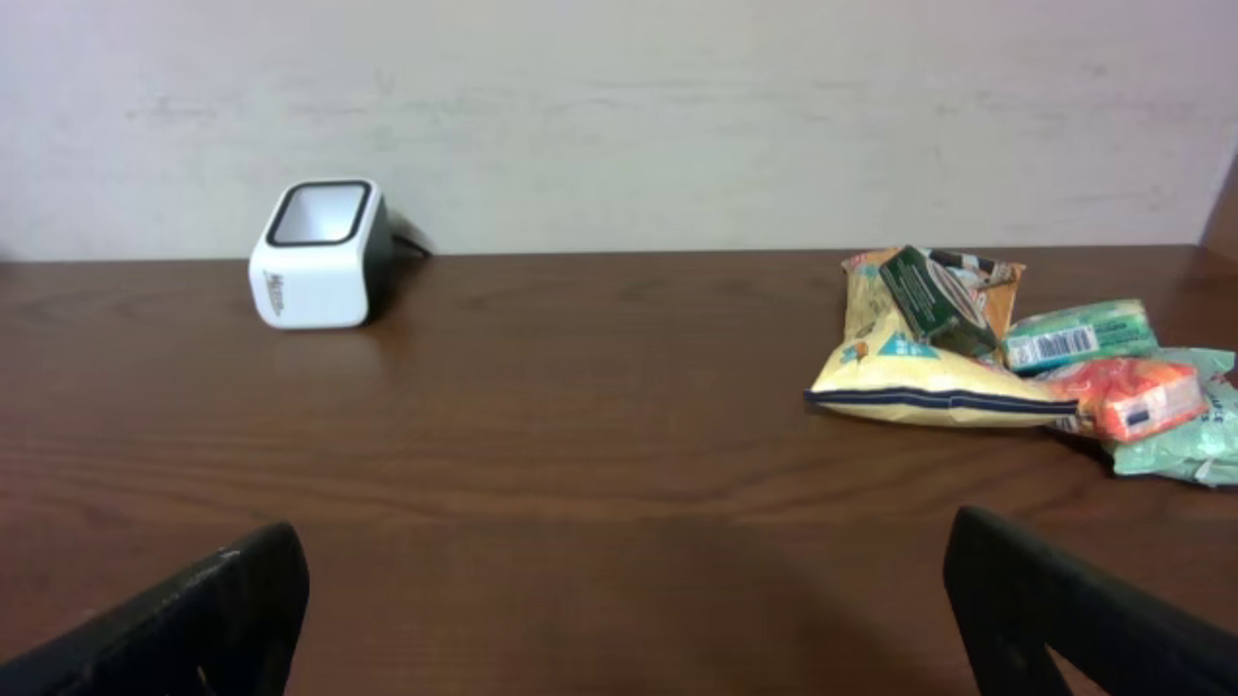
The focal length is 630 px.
### Grasp planning: width of the scanner at (318, 252)? Answer in millimeters.
approximately 108 millimeters

### What's the straight distance from the barcode label at (1074, 333) over to the scanner at (318, 252)? Answer in millimeters.
approximately 534 millimeters

### Find the distance between the yellow bag at (929, 368) and the camera. Answer in millimeters.
approximately 360 millimeters

